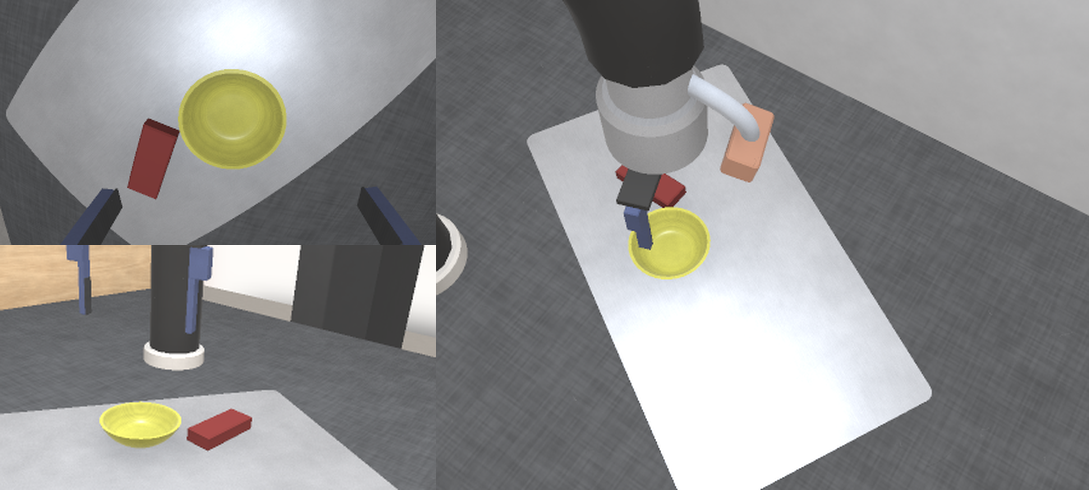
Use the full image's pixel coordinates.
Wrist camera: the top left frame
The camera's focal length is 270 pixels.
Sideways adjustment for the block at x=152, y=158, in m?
left by 0.073
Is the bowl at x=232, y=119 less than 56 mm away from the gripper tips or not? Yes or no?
No
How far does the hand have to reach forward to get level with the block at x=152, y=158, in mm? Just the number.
107
